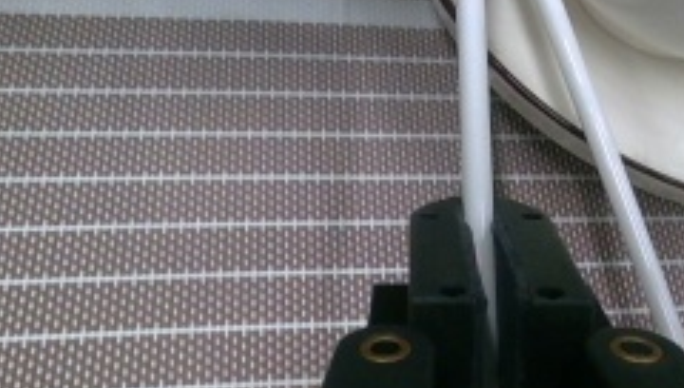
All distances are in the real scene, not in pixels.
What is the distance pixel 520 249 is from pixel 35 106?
132mm

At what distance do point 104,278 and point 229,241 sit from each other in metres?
0.028

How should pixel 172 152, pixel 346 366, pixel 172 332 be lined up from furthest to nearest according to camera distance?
pixel 172 152
pixel 172 332
pixel 346 366

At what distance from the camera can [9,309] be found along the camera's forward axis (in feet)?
0.462

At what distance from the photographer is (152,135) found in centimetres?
16.2

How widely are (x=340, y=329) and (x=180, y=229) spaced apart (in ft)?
0.146

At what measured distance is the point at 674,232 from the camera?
0.518 feet

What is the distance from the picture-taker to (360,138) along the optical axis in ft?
0.543

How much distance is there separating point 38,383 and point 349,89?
101 millimetres

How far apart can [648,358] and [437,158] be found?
104 mm

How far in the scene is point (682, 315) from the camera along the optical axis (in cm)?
14.7

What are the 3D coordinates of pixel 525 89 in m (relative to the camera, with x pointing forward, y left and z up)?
(0.128, -0.039, 0.022)

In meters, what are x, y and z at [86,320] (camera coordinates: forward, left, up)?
(0.140, 0.055, -0.028)

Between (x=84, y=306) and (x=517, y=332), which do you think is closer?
(x=517, y=332)

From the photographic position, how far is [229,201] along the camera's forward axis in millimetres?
155

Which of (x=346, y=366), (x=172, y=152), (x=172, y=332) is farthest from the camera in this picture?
(x=172, y=152)

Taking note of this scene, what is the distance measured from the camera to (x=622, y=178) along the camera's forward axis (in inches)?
4.79

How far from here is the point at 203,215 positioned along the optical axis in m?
0.153

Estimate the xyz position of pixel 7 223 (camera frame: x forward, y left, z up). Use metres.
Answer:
(0.150, 0.076, -0.007)

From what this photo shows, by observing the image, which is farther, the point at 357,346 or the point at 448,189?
the point at 448,189

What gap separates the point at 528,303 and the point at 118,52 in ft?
0.456

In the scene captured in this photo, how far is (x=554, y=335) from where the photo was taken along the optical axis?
71 mm

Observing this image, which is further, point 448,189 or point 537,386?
point 448,189
